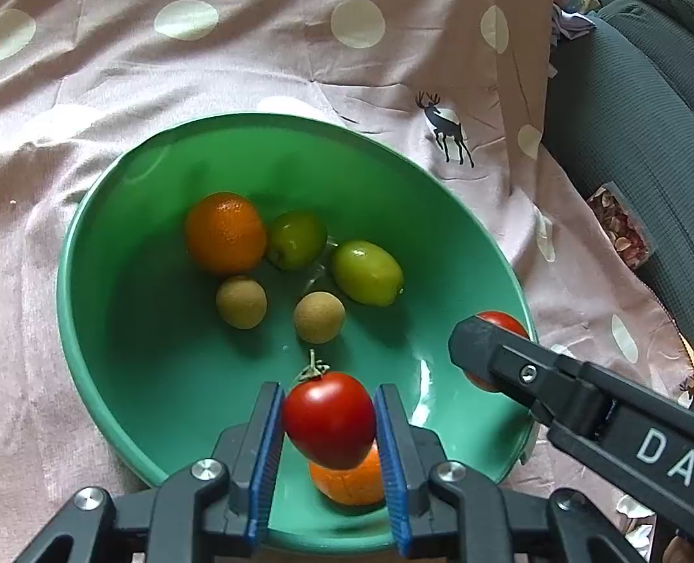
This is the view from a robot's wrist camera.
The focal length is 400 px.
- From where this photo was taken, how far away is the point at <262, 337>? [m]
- roughly 0.206 meters
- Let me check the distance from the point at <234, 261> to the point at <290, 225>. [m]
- roughly 0.043 meters
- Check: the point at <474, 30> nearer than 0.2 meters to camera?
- no
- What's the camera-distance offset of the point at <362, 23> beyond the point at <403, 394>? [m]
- roughly 0.186 meters
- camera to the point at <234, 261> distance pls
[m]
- roughly 0.196 meters
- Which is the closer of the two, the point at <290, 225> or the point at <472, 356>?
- the point at <472, 356>
